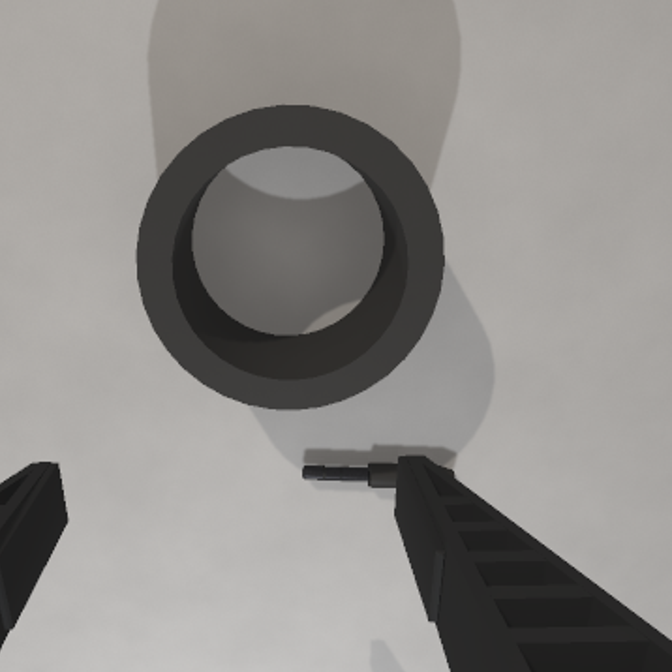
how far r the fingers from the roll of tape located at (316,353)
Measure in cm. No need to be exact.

Around 10 cm

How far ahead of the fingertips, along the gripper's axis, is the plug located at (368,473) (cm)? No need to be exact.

Around 12 cm

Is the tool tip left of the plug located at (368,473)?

Yep

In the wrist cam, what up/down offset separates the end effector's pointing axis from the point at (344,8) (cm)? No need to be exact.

Up 11 cm

